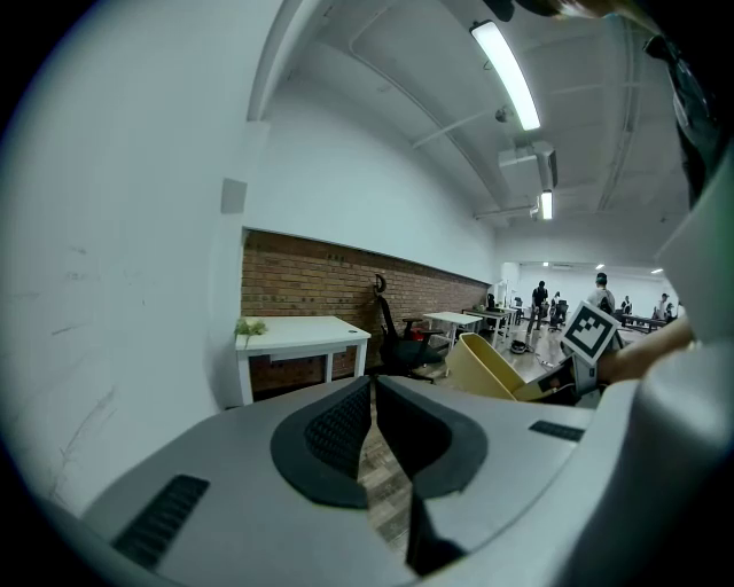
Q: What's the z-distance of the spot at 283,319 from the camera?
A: 1.30 m
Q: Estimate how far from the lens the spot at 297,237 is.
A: 1.39 m
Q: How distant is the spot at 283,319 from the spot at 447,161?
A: 3.15 m
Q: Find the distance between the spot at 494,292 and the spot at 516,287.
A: 1.43 m
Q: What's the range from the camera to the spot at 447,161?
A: 2.23 m
